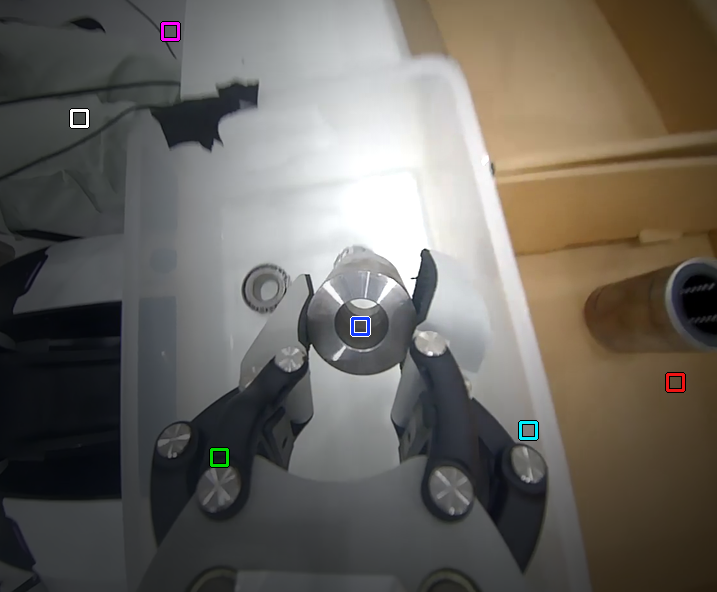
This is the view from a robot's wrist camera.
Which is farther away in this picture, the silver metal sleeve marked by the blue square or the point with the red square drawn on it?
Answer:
point with the red square drawn on it
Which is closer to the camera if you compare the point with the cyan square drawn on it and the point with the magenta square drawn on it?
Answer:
point with the cyan square drawn on it
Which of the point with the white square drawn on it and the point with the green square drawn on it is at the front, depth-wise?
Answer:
point with the green square drawn on it
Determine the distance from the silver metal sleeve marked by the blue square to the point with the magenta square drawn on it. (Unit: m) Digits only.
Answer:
1.527
